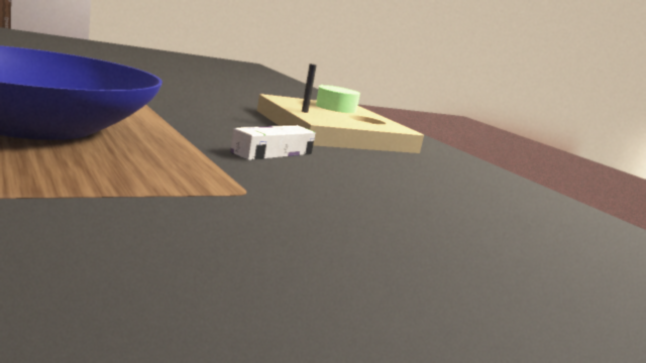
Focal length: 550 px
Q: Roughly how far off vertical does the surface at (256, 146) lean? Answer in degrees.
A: 0°
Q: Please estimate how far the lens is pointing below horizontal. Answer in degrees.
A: 16°
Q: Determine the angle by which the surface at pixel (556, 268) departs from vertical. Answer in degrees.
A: 90°
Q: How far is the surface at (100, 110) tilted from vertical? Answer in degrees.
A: 39°
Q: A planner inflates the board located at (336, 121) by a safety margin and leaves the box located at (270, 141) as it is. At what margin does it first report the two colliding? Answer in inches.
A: 0.9 in
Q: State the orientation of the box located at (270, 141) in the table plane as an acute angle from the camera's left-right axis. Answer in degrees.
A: 50°
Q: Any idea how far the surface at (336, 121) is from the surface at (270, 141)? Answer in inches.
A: 4.9 in
